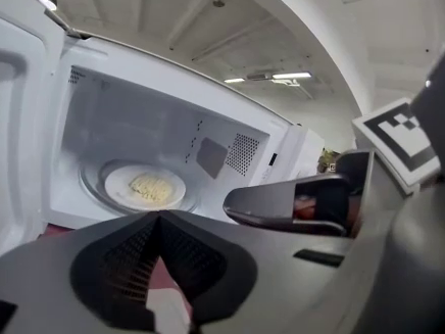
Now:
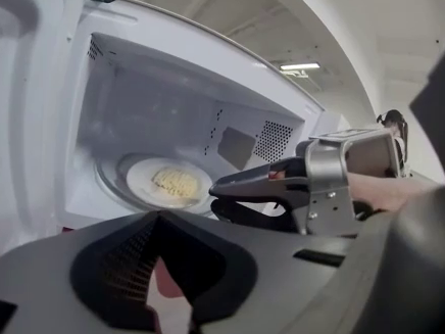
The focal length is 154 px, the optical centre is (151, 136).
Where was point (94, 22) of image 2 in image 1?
[73, 56]
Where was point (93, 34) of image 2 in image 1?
[73, 66]
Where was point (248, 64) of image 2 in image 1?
[207, 89]
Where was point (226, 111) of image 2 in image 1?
[205, 123]
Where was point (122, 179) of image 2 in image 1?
[102, 183]
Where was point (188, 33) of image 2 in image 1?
[151, 64]
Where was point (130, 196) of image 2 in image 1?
[107, 199]
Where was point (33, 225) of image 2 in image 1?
[23, 219]
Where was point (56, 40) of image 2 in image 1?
[42, 77]
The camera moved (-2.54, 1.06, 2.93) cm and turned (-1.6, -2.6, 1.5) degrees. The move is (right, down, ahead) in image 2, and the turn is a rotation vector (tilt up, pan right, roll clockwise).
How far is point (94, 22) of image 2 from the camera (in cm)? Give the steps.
Match in image 1: (73, 56)
Lens distortion: too large to triangulate
Depth by eye: about 9.9 cm
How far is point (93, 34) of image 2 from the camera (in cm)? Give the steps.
Match in image 1: (73, 66)
Lens distortion: too large to triangulate
Depth by eye: about 10.4 cm
